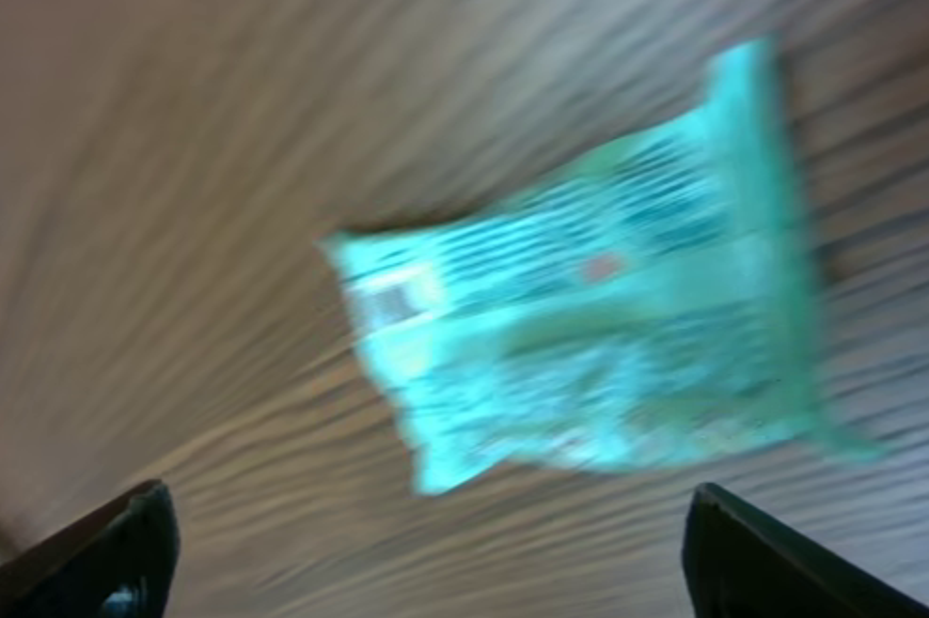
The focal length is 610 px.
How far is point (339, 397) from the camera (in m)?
0.22
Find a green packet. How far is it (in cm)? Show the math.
Position in the image: (585, 324)
Opposite edges: (363, 365), (806, 250)
Size in the image = √((806 - 363)² + (365 - 250)²) = 458 px
Actual size ≈ 13.2 cm
Distance from the camera = focal length · actual size / size in the image = 610 · 13.2 / 458 = 17.6 cm
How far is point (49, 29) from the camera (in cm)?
21.7
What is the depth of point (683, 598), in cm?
18.5
